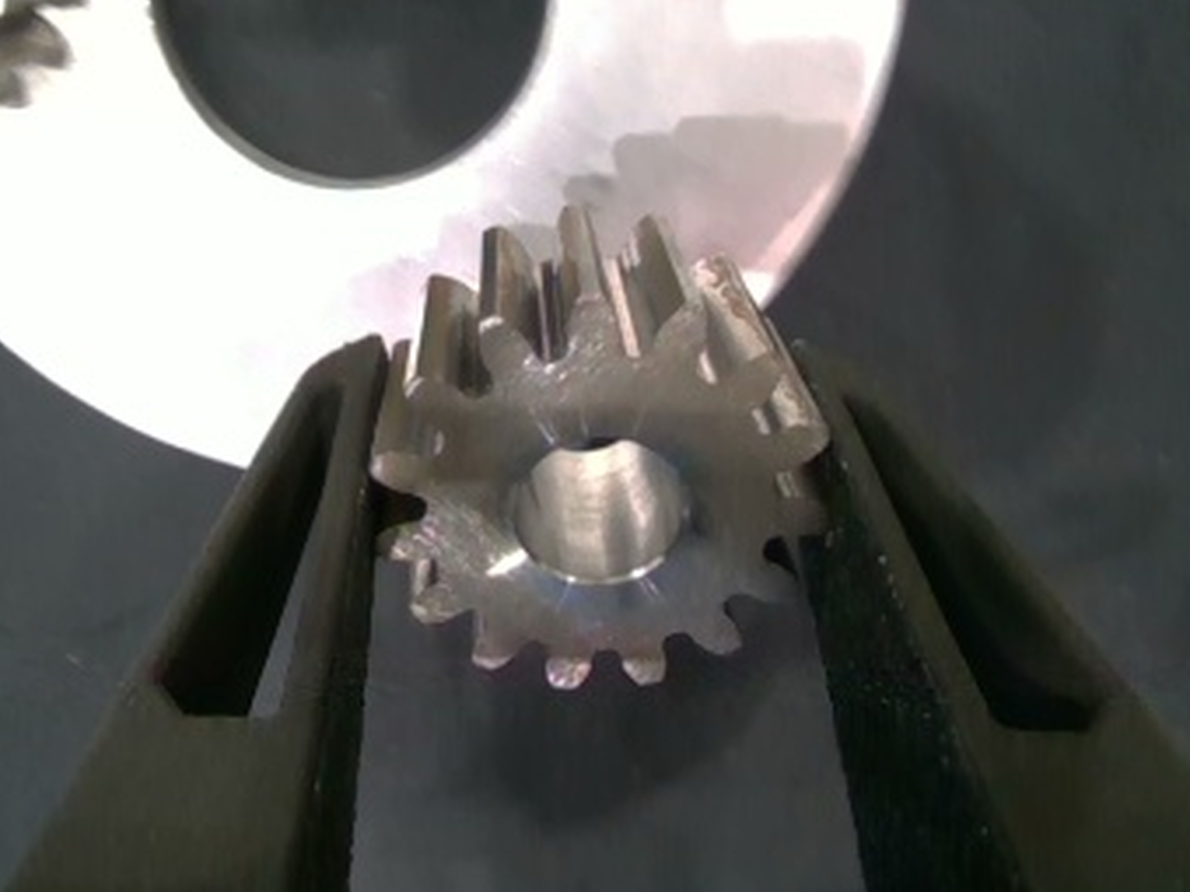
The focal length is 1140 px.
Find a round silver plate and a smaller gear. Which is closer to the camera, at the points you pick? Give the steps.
Round silver plate: at (771, 71), depth: about 14.8 cm
Smaller gear: at (600, 487), depth: about 11.1 cm
Comparison: 11.1 < 14.8
Answer: smaller gear
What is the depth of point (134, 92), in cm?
14.7
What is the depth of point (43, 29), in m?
0.14
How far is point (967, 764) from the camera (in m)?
0.07
